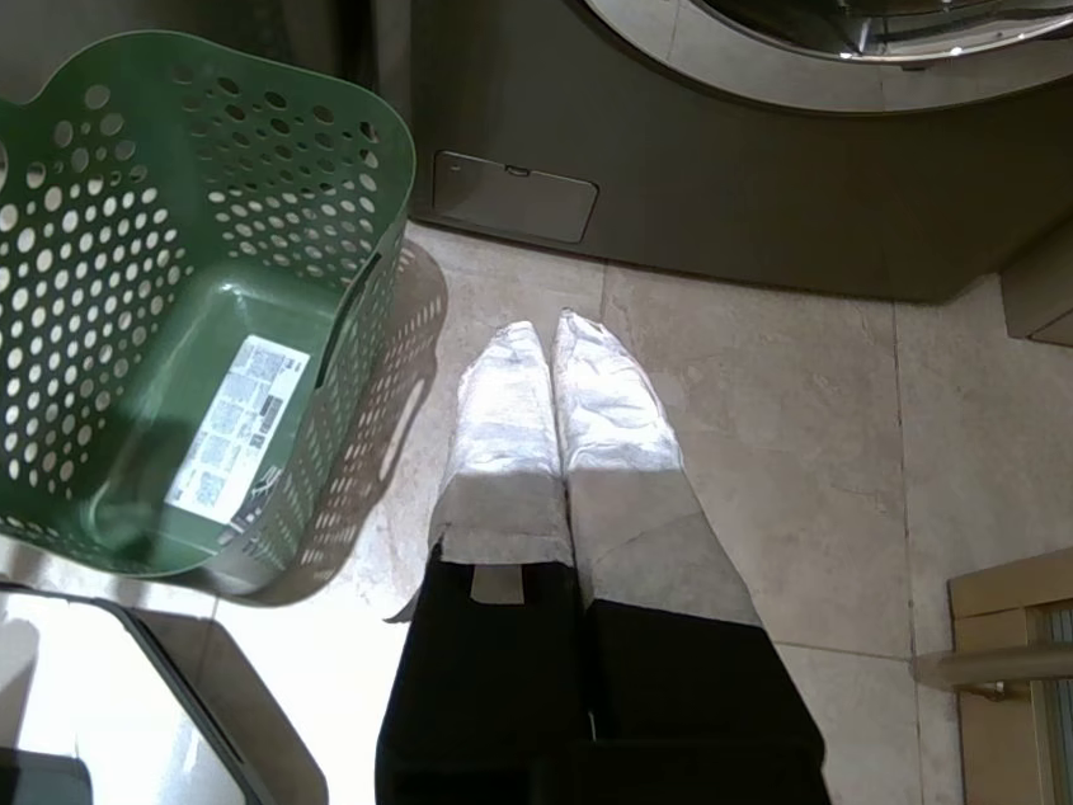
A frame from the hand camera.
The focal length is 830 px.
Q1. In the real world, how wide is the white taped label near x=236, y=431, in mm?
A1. About 72 millimeters across.

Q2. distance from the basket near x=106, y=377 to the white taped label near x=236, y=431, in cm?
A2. 13.3 centimeters or so.

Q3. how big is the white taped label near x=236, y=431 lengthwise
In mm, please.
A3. Roughly 192 millimeters at its longest.

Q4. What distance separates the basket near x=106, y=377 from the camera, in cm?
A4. It's roughly 77.6 centimeters from the lens.

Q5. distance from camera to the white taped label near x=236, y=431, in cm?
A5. It's about 83.6 centimeters away.

